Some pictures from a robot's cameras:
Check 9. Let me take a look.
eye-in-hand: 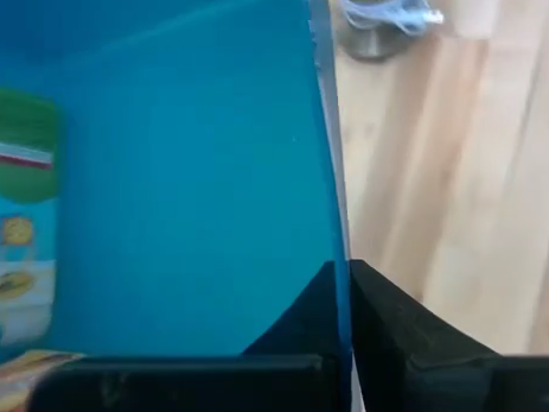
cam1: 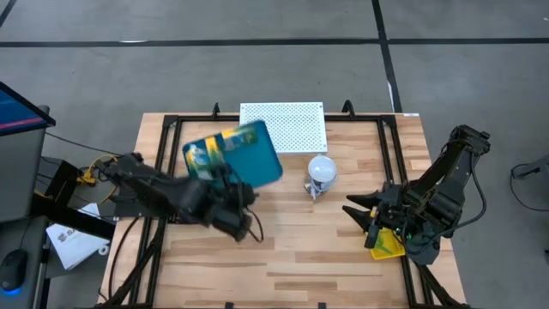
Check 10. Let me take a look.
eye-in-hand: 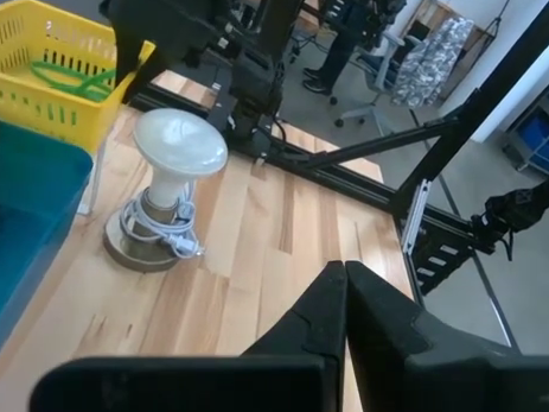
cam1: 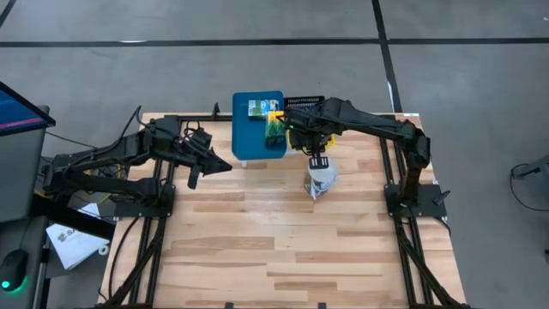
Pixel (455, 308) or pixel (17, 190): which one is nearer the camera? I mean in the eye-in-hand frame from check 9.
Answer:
The nearer to the camera, of pixel (455, 308) and pixel (17, 190), is pixel (17, 190).
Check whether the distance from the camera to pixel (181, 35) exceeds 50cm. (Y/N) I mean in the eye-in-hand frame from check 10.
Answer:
N.
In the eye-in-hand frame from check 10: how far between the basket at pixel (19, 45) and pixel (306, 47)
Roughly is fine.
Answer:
The straight-line distance between the basket at pixel (19, 45) and pixel (306, 47) is 373cm.
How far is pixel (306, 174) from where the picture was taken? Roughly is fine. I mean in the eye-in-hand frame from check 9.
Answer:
Seen from the camera, pixel (306, 174) lies at a depth of 14cm.
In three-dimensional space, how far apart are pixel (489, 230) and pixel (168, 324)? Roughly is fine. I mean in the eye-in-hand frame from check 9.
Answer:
The segment joining pixel (489, 230) and pixel (168, 324) has a length of 28cm.
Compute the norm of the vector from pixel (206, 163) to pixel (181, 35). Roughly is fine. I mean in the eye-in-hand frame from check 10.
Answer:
Pixel (206, 163) and pixel (181, 35) sit about 14cm from each other.
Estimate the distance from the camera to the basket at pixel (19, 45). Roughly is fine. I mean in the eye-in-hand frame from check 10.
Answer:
The distance from the camera to the basket at pixel (19, 45) comes out to 37cm.
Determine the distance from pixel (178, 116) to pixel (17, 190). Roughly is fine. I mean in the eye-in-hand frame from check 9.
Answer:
A string stretched from pixel (178, 116) to pixel (17, 190) would measure 8cm.
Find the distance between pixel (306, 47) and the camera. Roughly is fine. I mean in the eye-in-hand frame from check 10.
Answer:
The distance from the camera to pixel (306, 47) is 378cm.
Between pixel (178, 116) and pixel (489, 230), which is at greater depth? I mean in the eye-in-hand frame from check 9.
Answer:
Between pixel (178, 116) and pixel (489, 230), the object deeper in the scene is pixel (489, 230).
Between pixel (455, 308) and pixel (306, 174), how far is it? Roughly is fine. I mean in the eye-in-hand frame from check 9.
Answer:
From pixel (306, 174) to pixel (455, 308) it is 26cm.
